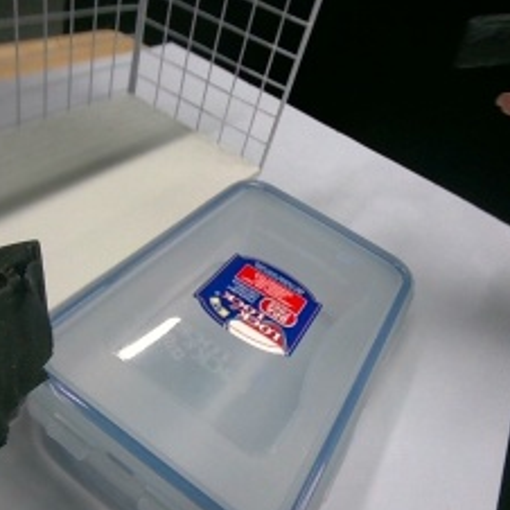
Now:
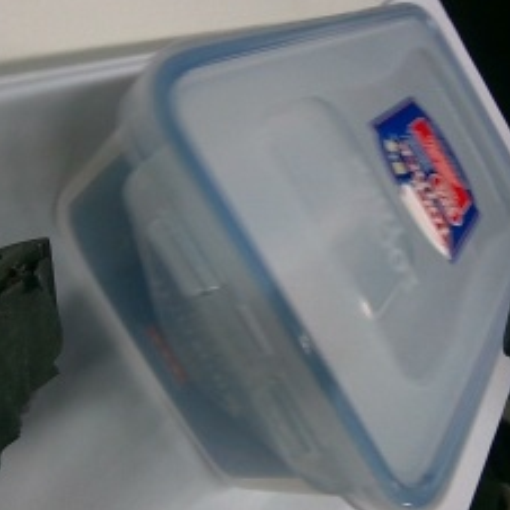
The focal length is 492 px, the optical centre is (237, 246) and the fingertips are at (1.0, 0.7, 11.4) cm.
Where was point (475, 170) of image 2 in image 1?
[313, 272]
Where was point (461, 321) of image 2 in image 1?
[307, 394]
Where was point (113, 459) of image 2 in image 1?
out of view
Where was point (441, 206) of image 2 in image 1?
[271, 319]
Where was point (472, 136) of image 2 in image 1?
[312, 247]
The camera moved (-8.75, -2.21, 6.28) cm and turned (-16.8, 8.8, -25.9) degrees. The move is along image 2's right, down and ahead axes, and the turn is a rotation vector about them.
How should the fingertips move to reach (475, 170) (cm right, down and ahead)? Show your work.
In image 1: (313, 272)
Lens distortion: small
Without the rotation = (313, 272) rotated by (16.8, -8.8, 25.9) degrees = (253, 145)
Parallax in x = 253 − 475 = -222 px
Pixels from centre = 253 − 237 = 16 px
Depth = (focal length × move right − pixels from centre × move ahead) ÷ parallax = (492 × (-8.75) − 16 × 6.28) ÷ (-222) = (-4305 − 100.48) ÷ (-222) = -4405.48 ÷ (-222) = 19.8 cm
Right of the camera = (x − centre x) × depth ÷ focal length = (475 − 237) × 19.8 ÷ 492 = 9.6 cm
Down from the camera = (y − centre y) × depth ÷ focal length = (170 − 246) × 19.8 ÷ 492 = -3.1 cm
Offset = (right, down, depth) − fingertips = (9.6, -3.1, 19.8) − (1.0, 0.7, 11.4) = (8.6, -3.8, 8.4) cm
Between the fingers? no
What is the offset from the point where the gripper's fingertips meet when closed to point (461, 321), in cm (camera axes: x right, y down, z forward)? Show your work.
In image 1: (307, 394)
Lens distortion: small
Without the rotation = (307, 394) rotated by (16.8, -8.8, 25.9) degrees = (195, 248)
Parallax in x = 195 − 461 = -266 px
Pixels from centre = 195 − 237 = -42 px
Depth = (focal length × move right − pixels from centre × move ahead) ÷ parallax = (492 × (-8.75) − (-42) × 6.28) ÷ (-266) = (-4305 − (-263.76)) ÷ (-266) = -4041.24 ÷ (-266) = 15.2 cm
Right of the camera = (x − centre x) × depth ÷ focal length = (461 − 237) × 15.2 ÷ 492 = 6.9 cm
Down from the camera = (y − centre y) × depth ÷ focal length = (321 − 246) × 15.2 ÷ 492 = 2.3 cm
Offset = (right, down, depth) − fingertips = (6.9, 2.3, 15.2) − (1.0, 0.7, 11.4) = (5.9, 1.6, 3.8) cm
Between the fingers? no
